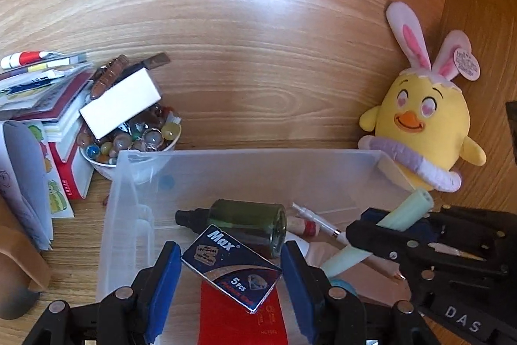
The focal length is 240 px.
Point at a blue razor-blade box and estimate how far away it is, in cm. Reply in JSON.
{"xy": [216, 255], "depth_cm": 11.8}
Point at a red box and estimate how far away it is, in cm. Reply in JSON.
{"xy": [235, 340], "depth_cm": 12.2}
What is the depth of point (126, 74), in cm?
18.0
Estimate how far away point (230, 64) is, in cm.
25.7
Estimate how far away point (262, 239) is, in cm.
16.7
